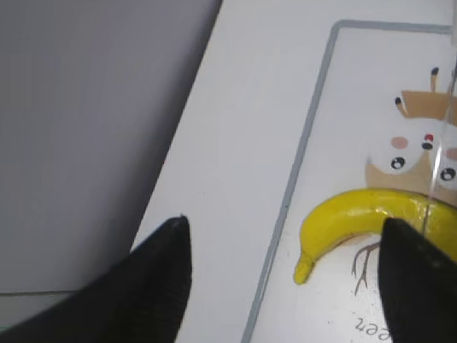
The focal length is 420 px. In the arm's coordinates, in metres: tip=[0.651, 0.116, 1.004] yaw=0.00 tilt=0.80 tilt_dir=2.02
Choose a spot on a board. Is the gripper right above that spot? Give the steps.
Board: at (359, 99)
Where the gripper would land: (404, 277)
Gap right in the picture ≈ -0.024 m
Gap up in the picture ≈ 0.148 m
Picture right, in the arm's axes = (cos(yaw), sin(yaw)) = (cos(0.00), sin(0.00)) = (1.000, 0.000)
Picture up, in the arm's axes = (-sin(yaw), cos(yaw)) = (0.000, 1.000)
Move = gap right × picture right + gap up × picture up = -0.024 × (1.000, 0.000) + 0.148 × (0.000, 1.000) = (-0.024, 0.148) m
New position = tip + move = (0.651, 0.116) + (-0.024, 0.148) = (0.627, 0.264) m
Distance to move = √((-0.024)² + 0.148²) = 0.150 m
Lined up (within 0.02 m)? 0.150 ≥ 0.02, so no
